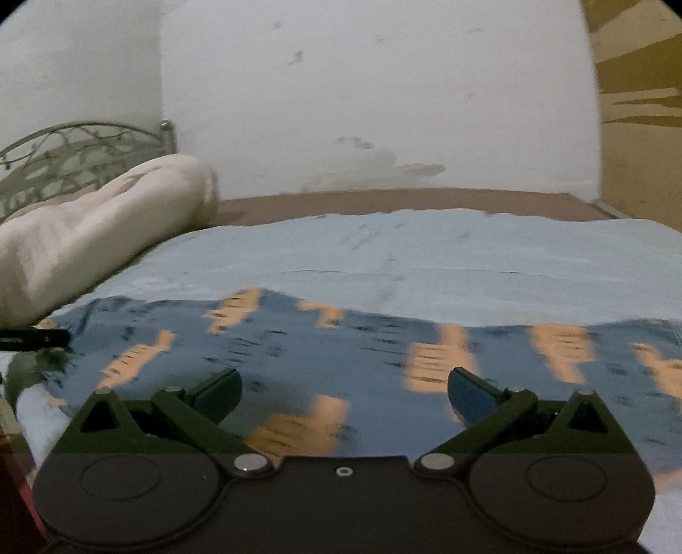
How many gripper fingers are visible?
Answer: Two
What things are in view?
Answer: A bed, bedding, a patterned blue cloth, a metal headboard, a wall and a gripper
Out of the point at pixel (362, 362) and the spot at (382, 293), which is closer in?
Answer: point at pixel (362, 362)
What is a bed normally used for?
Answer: It is used for sleeping or resting on.
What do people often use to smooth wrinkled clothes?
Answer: An iron
